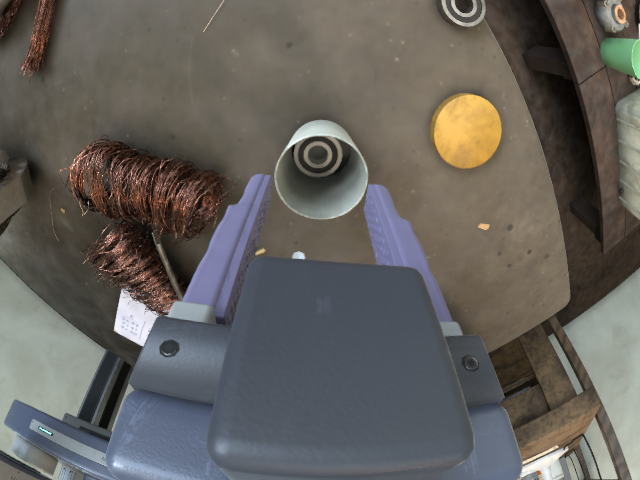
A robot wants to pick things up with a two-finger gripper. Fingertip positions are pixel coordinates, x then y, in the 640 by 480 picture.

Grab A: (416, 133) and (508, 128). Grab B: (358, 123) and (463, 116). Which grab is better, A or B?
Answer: A

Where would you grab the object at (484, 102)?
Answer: [[440, 172], [488, 87]]

